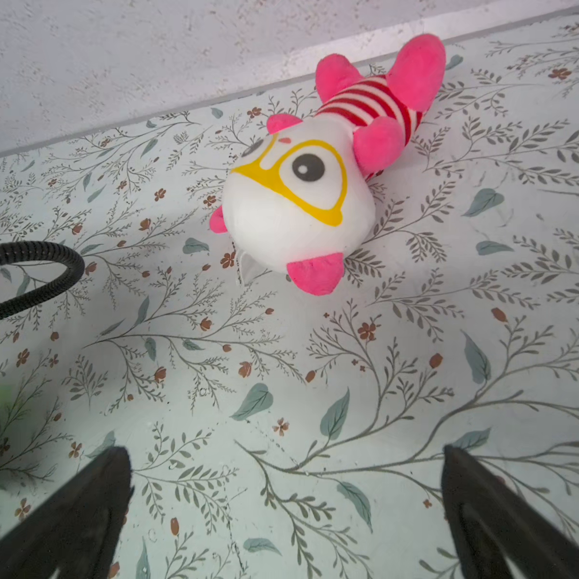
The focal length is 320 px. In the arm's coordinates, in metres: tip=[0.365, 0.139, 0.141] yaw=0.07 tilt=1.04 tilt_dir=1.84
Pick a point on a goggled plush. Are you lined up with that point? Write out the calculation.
Goggled plush: at (297, 200)
Spot straight below the gripper: (352, 477)
Offset right in the image: about -0.005 m
Offset up in the image: about 0.142 m
Image right, in the arm's axes = (cos(yaw), sin(yaw)) = (cos(0.07), sin(0.07)) = (0.998, 0.070)
Image up, in the arm's axes = (-sin(yaw), cos(yaw)) = (-0.070, 0.998)
Move = offset right * image right + offset up * image up = -0.005 * (0.998, 0.070) + 0.142 * (-0.070, 0.998) = (-0.015, 0.141) m
Goal = tip + move = (0.365, 0.139) + (-0.015, 0.141) = (0.350, 0.280) m
Length of the move = sqrt((-0.015)^2 + 0.141^2) = 0.142 m
Lined up (within 0.02 m)? 0.142 >= 0.02, so no
